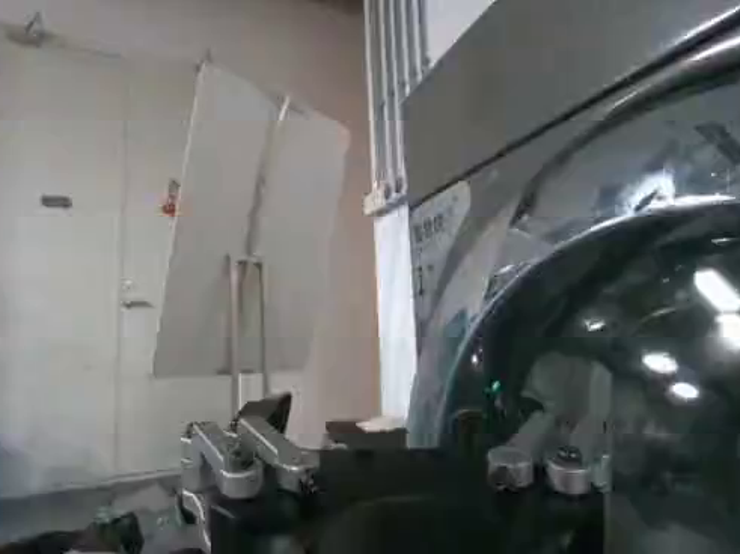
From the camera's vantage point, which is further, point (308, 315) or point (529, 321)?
point (308, 315)

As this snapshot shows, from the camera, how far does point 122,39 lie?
3.380 meters

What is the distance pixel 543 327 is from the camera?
42.4 cm

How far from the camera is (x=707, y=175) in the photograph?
0.996 feet

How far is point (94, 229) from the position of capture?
301.5 centimetres

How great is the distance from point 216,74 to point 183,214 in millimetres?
400

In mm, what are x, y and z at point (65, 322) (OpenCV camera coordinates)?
(-1744, 263, 2822)

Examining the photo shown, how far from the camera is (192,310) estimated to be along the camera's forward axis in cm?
147.7

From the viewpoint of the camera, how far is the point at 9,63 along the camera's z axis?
3026 millimetres

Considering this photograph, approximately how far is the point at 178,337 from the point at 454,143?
118.8cm

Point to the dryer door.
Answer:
(663, 347)

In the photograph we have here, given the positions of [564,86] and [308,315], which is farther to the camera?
[308,315]

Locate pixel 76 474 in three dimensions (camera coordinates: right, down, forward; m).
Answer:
(-1.589, 1.069, 2.642)

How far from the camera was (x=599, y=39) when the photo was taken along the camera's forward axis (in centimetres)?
35.7

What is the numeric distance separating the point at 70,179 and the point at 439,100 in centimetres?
315.6

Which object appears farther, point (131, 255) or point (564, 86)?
point (131, 255)

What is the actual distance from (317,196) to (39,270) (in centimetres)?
202.7

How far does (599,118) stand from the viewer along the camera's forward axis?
1.156ft
